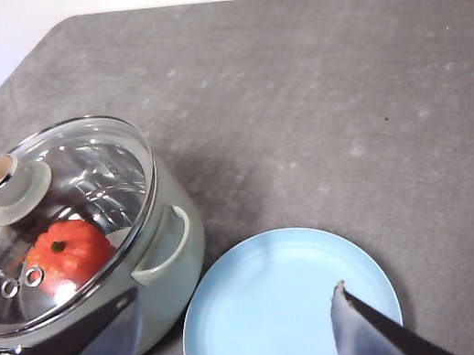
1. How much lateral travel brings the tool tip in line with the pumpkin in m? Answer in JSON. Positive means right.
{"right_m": -0.160}
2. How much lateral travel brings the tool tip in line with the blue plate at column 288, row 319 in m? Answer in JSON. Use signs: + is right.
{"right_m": 0.050}
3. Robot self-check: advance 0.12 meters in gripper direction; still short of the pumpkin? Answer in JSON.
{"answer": true}
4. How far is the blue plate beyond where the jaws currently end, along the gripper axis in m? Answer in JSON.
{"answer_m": 0.219}
